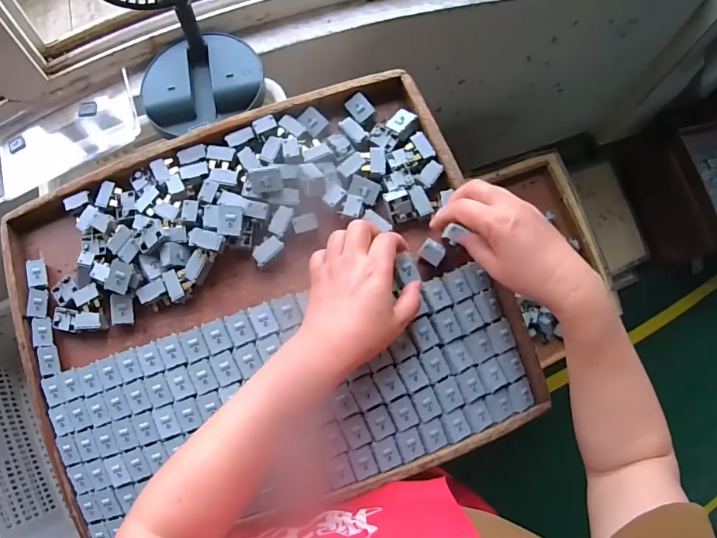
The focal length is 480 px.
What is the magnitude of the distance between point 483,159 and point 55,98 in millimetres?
1130

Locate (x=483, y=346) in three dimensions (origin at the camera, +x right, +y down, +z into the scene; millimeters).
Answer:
(123, 76, 453)

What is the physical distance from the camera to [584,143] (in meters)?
1.725

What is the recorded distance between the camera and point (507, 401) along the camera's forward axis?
0.445 m

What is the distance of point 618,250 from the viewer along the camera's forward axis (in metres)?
1.560

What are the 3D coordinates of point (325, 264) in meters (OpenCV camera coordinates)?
(-0.028, -0.004, 0.413)

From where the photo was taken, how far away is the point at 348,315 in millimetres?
371

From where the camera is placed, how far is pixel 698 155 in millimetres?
1342

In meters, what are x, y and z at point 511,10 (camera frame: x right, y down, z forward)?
(0.279, -0.442, 0.716)

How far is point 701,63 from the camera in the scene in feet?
3.479

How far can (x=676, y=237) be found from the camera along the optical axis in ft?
4.888

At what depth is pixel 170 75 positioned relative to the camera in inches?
21.76

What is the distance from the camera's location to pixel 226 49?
22.45 inches
